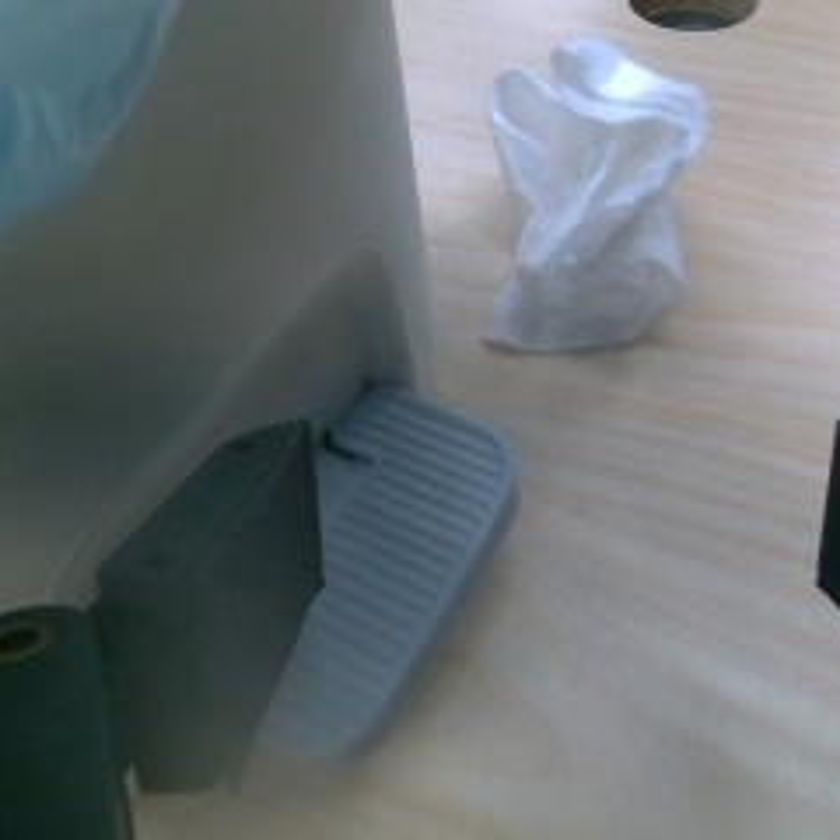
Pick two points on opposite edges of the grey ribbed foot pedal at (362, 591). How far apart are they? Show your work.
Real size ≈ 6.5 cm
Endpoints: (287, 749), (447, 414)
Size in the image = sqrt((447 - 287)^2 + (749 - 414)^2) = 371 px
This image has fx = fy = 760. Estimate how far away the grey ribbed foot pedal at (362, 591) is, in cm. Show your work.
Depth = focal length * real size / size in the image = 760 * 6.5 / 371 = 13.3 cm
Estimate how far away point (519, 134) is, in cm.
20.7
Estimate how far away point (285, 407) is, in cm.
13.8
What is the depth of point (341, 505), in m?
0.143
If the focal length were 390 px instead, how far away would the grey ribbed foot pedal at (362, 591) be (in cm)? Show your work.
Depth = focal length * real size / size in the image = 390 * 6.5 / 371 = 6.8 cm
